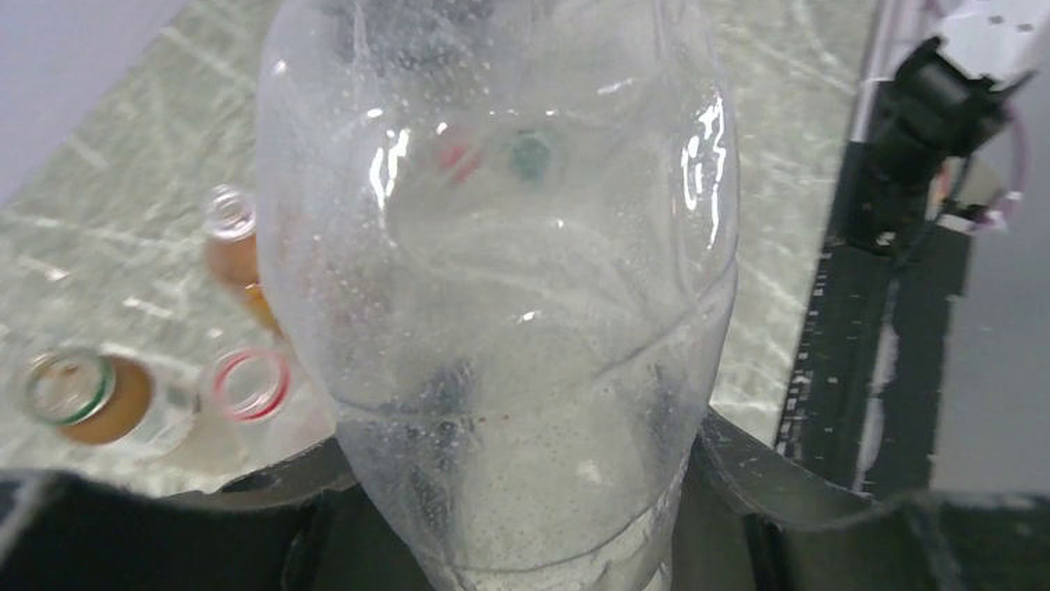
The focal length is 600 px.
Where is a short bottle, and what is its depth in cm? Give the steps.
Pixel: (112, 406)
Edges: (94, 446), (116, 355)
Apparent size = sqrt((116 - 94)^2 + (446 - 355)^2) = 94 px
Physical size ≈ 5.0 cm
Depth = focal length * physical size / apparent size = 600 * 5.0 / 94 = 31.9 cm
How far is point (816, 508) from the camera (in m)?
0.07
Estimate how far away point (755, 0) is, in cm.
66.5
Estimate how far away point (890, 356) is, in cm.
49.5
